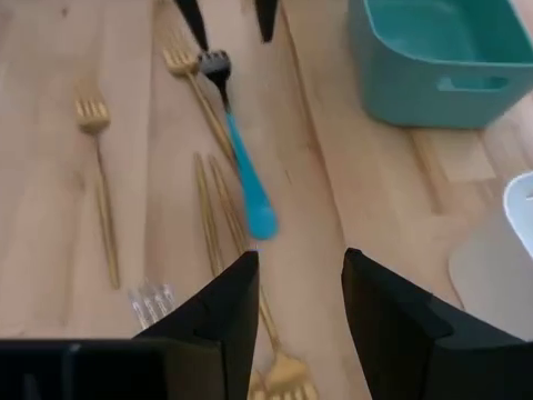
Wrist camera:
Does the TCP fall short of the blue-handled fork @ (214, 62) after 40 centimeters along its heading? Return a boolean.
False

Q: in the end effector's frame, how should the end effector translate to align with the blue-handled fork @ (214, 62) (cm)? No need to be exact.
That's 6 centimeters to the left and 6 centimeters up.

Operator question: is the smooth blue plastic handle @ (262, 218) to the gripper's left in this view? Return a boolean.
True

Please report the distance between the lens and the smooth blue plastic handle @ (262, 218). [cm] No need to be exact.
I'd estimate 26 centimeters.

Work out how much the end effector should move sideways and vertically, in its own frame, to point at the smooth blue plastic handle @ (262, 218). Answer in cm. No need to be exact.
To center the smooth blue plastic handle @ (262, 218) on the tool axis, the gripper moves 2 centimeters to the left and 5 centimeters down.

